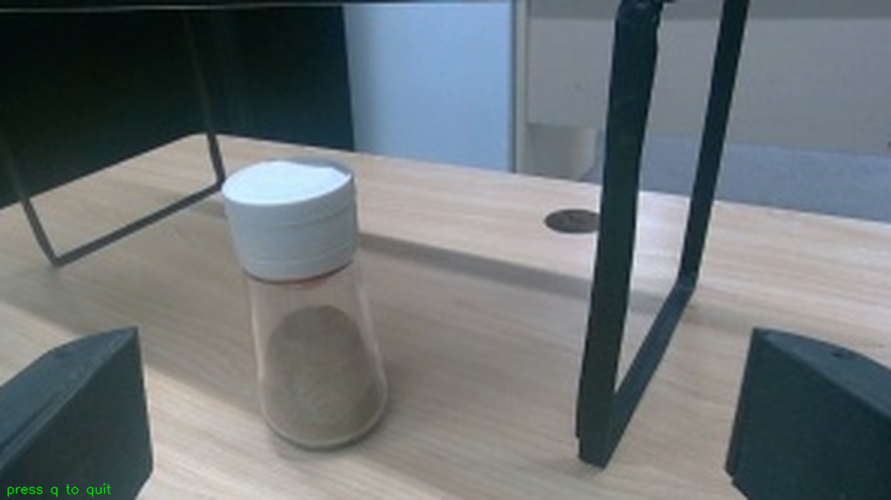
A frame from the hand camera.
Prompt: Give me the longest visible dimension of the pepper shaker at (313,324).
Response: 7 in.

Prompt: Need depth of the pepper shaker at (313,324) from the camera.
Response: 14 in.

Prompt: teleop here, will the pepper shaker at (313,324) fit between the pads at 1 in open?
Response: No.

